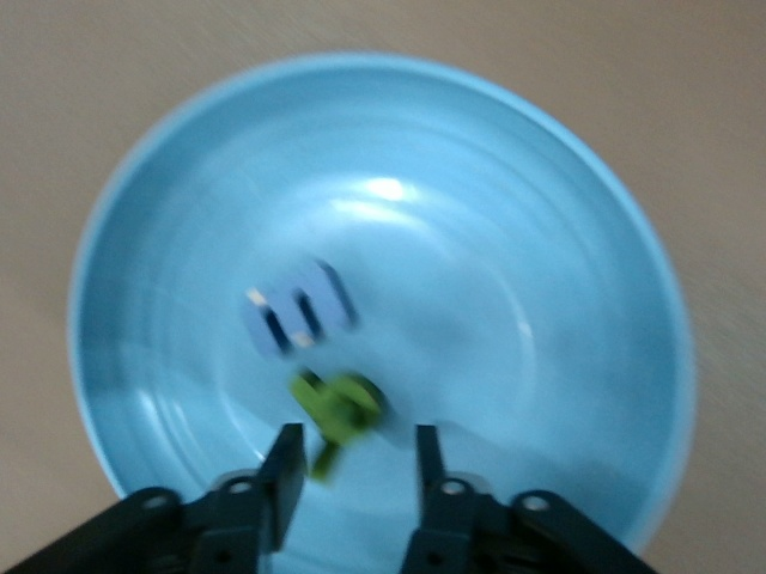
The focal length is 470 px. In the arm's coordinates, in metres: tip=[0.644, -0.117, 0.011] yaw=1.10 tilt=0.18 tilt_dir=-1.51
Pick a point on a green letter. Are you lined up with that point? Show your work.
Green letter: at (341, 413)
Spot straight below the gripper: (361, 456)
Error right in the image ~ -0.005 m
Error up in the image ~ 0.019 m
Image right, in the arm's axes = (cos(yaw), sin(yaw)) = (cos(1.10), sin(1.10)) = (0.454, 0.891)
Image up, in the arm's axes = (-sin(yaw), cos(yaw)) = (-0.891, 0.454)
Move = error right * image right + error up * image up = -0.005 * (0.454, 0.891) + 0.019 * (-0.891, 0.454) = (-0.019, 0.004) m
New position = tip + move = (0.644, -0.117) + (-0.019, 0.004) = (0.625, -0.113) m
Distance to move = sqrt((-0.019)**2 + 0.004**2) = 0.019 m
Lined up (within 0.02 m)? 0.019 < 0.02, so yes
